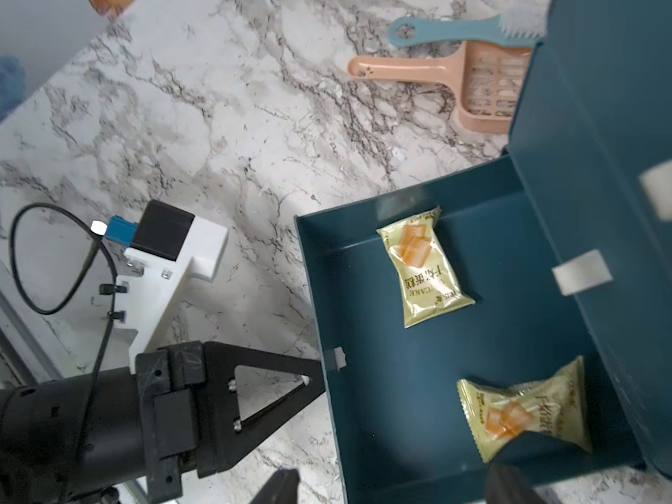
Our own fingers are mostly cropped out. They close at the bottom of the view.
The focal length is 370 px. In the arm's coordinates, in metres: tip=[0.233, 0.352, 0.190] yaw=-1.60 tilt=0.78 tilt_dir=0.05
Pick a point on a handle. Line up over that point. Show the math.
Handle: at (339, 358)
Spot straight below the gripper: (405, 442)
Gap right in the picture ≈ -0.044 m
Gap up in the picture ≈ 0.051 m
Picture right, in the arm's axes = (cos(yaw), sin(yaw)) = (cos(-1.60), sin(-1.60)) = (-0.029, -1.000)
Picture up, in the arm's axes = (-sin(yaw), cos(yaw)) = (1.000, -0.029)
Move = gap right * picture right + gap up * picture up = -0.044 * (-0.029, -1.000) + 0.051 * (1.000, -0.029) = (0.052, 0.043) m
Goal = tip + move = (0.233, 0.352) + (0.052, 0.043) = (0.285, 0.395) m
Length of the move = sqrt(0.052^2 + 0.043^2) = 0.067 m
Lined up already (within 0.02 m)? 0.067 >= 0.02, so no
